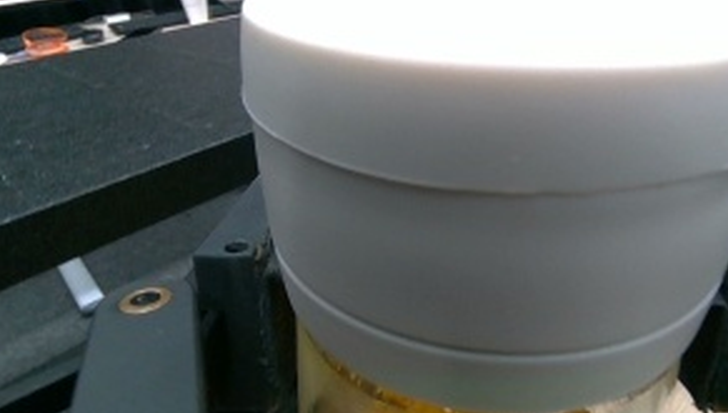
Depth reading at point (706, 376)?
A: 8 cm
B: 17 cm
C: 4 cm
A
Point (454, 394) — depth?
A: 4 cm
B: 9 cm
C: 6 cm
C
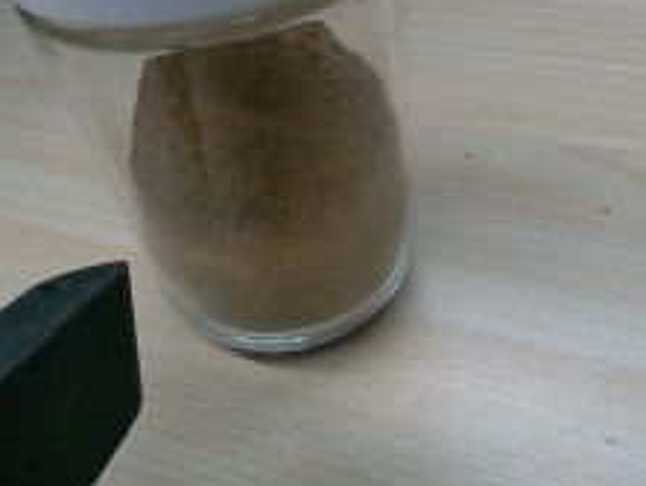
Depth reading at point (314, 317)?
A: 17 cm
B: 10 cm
A
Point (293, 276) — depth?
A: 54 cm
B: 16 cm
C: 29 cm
B
